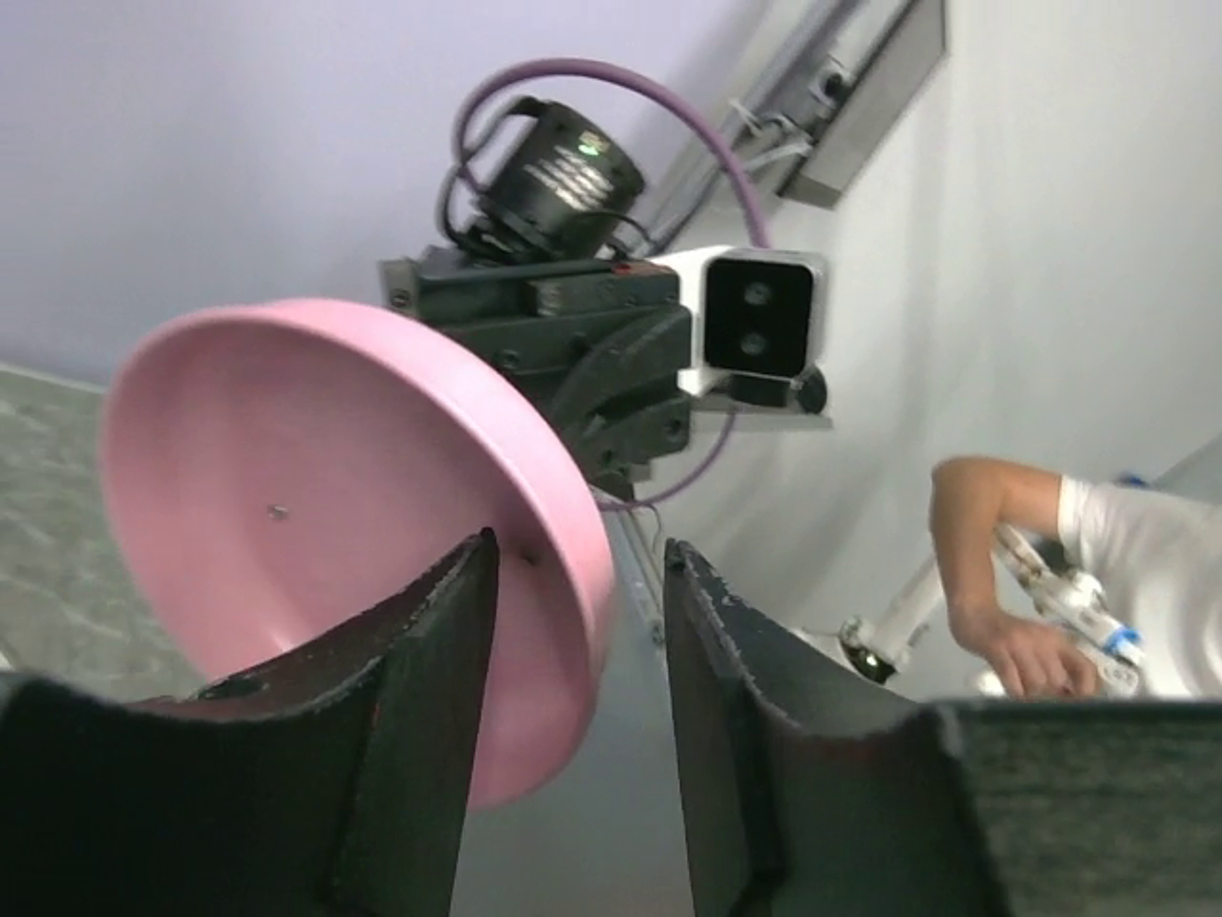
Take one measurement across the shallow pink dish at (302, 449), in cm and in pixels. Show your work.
Physical span ≈ 11.2 cm
Edges: (108, 399), (607, 644)
Apparent span = √((607 − 108)² + (644 − 399)²) = 556 px
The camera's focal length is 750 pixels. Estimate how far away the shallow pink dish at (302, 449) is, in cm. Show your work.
Distance = focal length × physical span ÷ apparent span = 750 × 11.2 ÷ 556 = 15.1 cm
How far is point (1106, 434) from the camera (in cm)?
170.7
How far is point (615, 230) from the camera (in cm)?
32.2
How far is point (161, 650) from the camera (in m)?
0.582
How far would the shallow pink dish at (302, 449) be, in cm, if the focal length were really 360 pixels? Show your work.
Distance = focal length × physical span ÷ apparent span = 360 × 11.2 ÷ 556 = 7.3 cm
